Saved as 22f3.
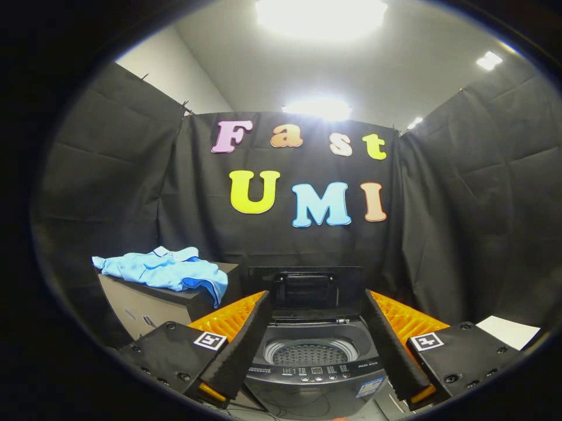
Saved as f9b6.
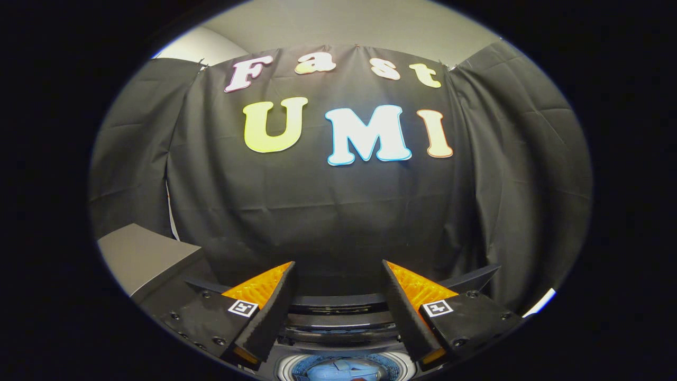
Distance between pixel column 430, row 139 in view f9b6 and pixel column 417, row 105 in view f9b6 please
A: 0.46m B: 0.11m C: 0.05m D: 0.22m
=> D
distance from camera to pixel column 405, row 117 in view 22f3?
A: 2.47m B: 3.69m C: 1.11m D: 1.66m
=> A
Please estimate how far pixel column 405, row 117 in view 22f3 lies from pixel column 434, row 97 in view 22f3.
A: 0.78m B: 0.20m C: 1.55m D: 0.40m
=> A
